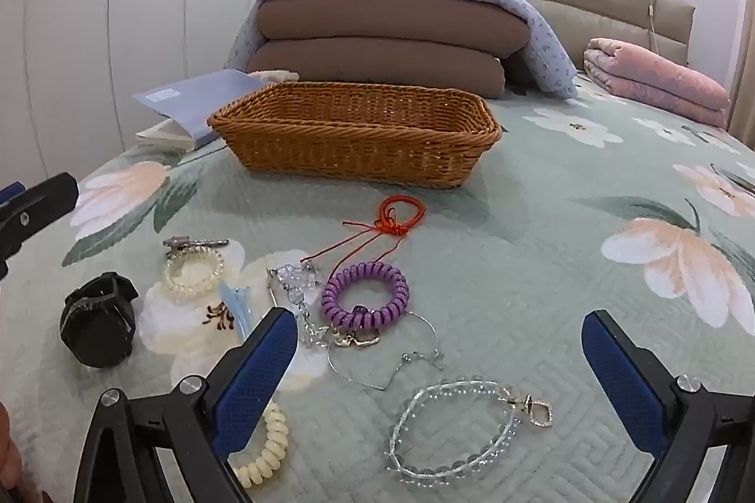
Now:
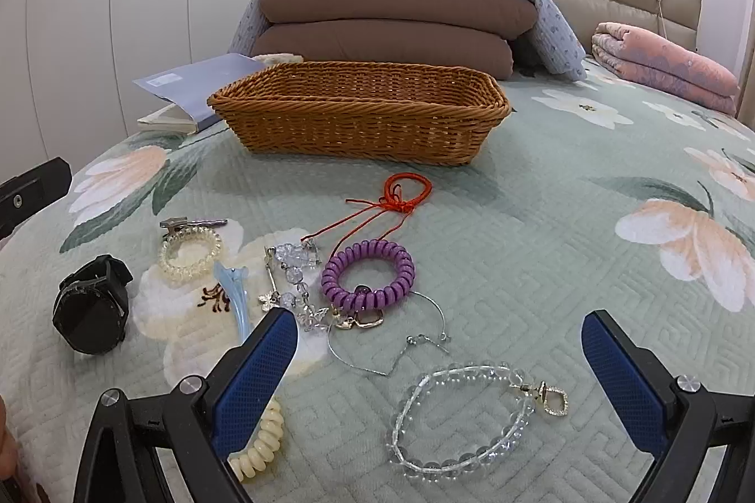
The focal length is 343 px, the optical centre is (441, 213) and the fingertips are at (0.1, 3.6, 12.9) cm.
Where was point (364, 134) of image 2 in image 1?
[359, 157]
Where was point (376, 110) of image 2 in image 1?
[371, 135]
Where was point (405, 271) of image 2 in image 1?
[400, 292]
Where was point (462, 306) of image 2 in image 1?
[453, 325]
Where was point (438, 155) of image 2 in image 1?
[431, 178]
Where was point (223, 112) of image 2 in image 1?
[223, 133]
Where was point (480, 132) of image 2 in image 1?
[471, 157]
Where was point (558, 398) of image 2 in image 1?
[543, 410]
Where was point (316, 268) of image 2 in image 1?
[315, 288]
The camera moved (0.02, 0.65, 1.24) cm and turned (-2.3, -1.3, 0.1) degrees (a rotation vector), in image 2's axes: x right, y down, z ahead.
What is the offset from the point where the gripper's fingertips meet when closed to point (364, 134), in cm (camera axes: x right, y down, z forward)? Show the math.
In image 1: (359, 157)
Lens distortion: small
With the camera's turn undone = (359, 157) rotated by (2.3, 1.3, -0.1) degrees = (367, 143)
Shift in y = 143 - 134 = 9 px, too small to triangulate
Depth ~ 28.8 cm
Right of the camera ~ -6.7 cm
Down from the camera ~ -6.9 cm
From the fingertips = (right, down, depth) - fingertips = (-6.7, -6.9, 28.8) - (0.1, 3.6, 12.9) = (-6.8, -10.5, 15.9) cm
Is that point where the fingertips would close? no
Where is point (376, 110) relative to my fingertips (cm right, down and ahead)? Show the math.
In image 1: (371, 135)
Lens distortion: too large to triangulate
Depth ~ 25.4 cm
Right of the camera ~ -5.0 cm
Down from the camera ~ -8.1 cm
From the fingertips = (right, down, depth) - fingertips = (-5.0, -8.1, 25.4) - (0.1, 3.6, 12.9) = (-5.1, -11.7, 12.5) cm
Is that point where the fingertips would close? no
